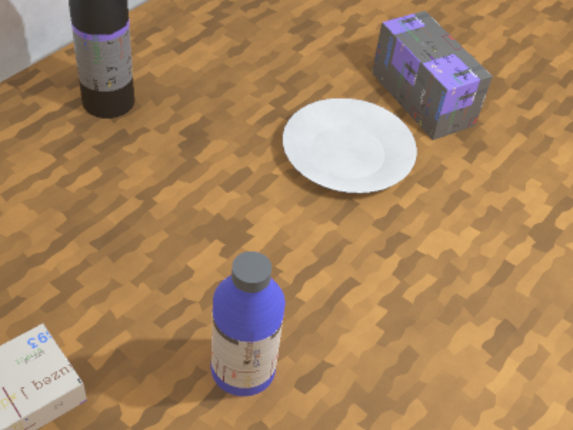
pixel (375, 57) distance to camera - 99.6 centimeters
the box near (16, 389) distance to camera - 66.7 centimeters
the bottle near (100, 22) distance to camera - 82.7 centimeters
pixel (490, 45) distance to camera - 107.2 centimeters
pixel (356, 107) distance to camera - 95.0 centimeters
